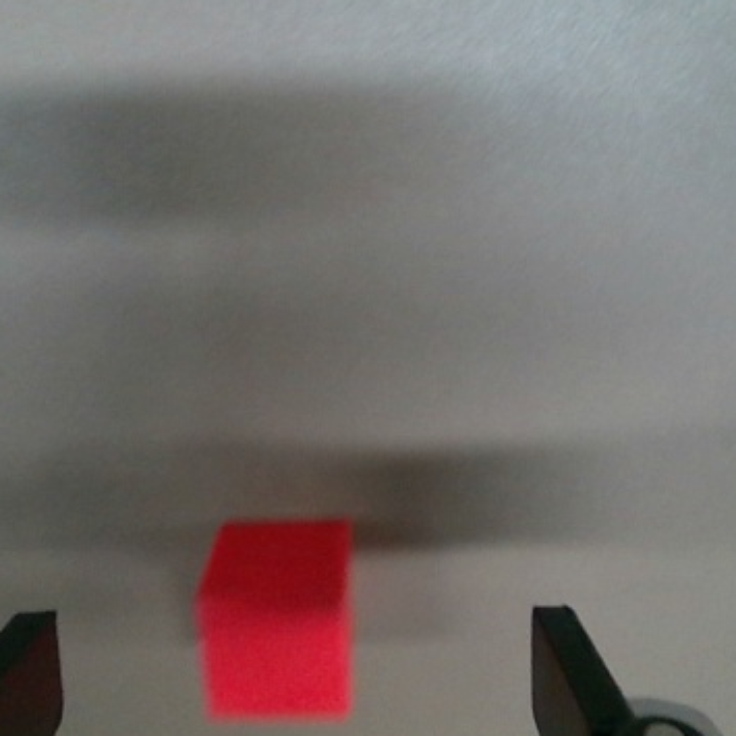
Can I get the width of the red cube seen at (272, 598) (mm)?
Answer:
Width-wise, the red cube seen at (272, 598) comes in at 36 millimetres.
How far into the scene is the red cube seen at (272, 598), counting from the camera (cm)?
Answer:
The range from the camera to the red cube seen at (272, 598) is 18.7 centimetres.
